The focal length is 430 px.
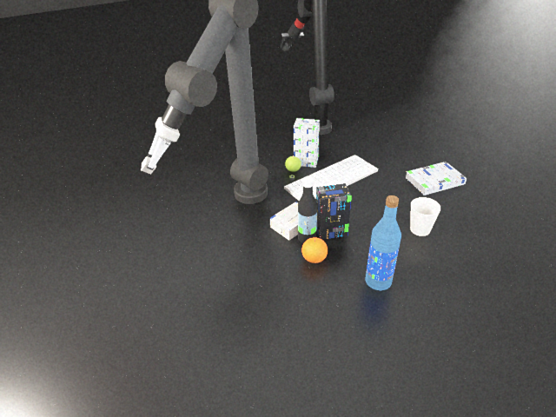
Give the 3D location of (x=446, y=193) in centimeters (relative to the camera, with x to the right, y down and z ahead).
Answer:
(61.1, -5.5, 156.9)

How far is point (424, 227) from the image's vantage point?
53.81 inches

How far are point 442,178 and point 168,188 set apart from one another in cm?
102.6

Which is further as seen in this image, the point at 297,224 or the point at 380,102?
the point at 380,102

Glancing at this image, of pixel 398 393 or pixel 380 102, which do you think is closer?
pixel 398 393

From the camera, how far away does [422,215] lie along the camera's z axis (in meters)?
1.33

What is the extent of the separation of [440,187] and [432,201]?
0.21 meters

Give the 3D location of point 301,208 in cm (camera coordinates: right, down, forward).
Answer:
(7.2, -0.1, 130.4)

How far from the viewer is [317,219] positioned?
4.565ft

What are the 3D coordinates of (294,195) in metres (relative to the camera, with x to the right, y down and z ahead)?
(0.062, -0.046, 1.570)

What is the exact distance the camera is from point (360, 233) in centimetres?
141.8

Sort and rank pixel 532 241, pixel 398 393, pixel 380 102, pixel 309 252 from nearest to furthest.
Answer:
pixel 398 393 → pixel 309 252 → pixel 532 241 → pixel 380 102

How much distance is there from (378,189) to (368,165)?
139mm

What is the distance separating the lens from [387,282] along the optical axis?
121.4 cm

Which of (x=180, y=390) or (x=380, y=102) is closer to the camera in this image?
(x=180, y=390)

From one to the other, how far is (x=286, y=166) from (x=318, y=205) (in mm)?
384

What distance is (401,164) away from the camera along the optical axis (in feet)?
5.65

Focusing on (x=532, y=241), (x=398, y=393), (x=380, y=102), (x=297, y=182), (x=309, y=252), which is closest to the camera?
(x=398, y=393)

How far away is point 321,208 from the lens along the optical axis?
131.6cm

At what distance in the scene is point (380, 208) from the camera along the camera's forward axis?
1.51m

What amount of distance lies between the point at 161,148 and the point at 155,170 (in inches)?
24.13

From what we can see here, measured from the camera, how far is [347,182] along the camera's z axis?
1614 mm

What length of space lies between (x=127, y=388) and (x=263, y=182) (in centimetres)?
79.4
